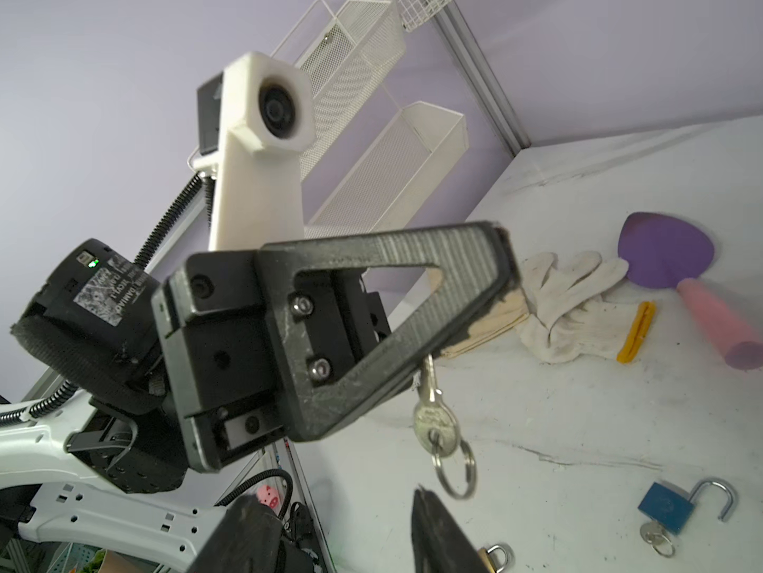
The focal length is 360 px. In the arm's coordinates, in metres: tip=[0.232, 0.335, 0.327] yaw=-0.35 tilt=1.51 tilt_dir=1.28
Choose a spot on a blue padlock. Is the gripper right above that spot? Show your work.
Blue padlock: pixel (663, 508)
Where the gripper would land: below the picture
Error right in the picture ≈ 0.071 m
Error up in the picture ≈ 0.098 m
Picture right, in the arm's axes = (cos(yaw), sin(yaw)) = (cos(-0.35), sin(-0.35)) = (0.939, -0.343)
Picture up, in the arm's axes = (-sin(yaw), cos(yaw)) = (0.343, 0.939)
Move = error right × picture right + error up × picture up = 0.071 × (0.939, -0.343) + 0.098 × (0.343, 0.939) = (0.100, 0.068) m
Goal = tip + move = (0.232, 0.335) + (0.100, 0.068) = (0.332, 0.403) m
Length of the move = √(0.100² + 0.068²) = 0.121 m
Lined up (within 0.02 m)? 0.121 ≥ 0.02, so no
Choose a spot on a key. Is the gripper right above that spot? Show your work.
Key: pixel (434, 423)
Where the gripper would land: below the picture
Error right in the picture ≈ 0.029 m
Error up in the picture ≈ 0.020 m
Picture right, in the arm's axes = (cos(yaw), sin(yaw)) = (cos(-0.35), sin(-0.35)) = (0.939, -0.343)
Picture up, in the arm's axes = (-sin(yaw), cos(yaw)) = (0.343, 0.939)
Move = error right × picture right + error up × picture up = 0.029 × (0.939, -0.343) + 0.020 × (0.343, 0.939) = (0.034, 0.009) m
Goal = tip + move = (0.232, 0.335) + (0.034, 0.009) = (0.266, 0.344) m
Length of the move = √(0.034² + 0.009²) = 0.035 m
Lined up (within 0.02 m)? 0.035 ≥ 0.02, so no
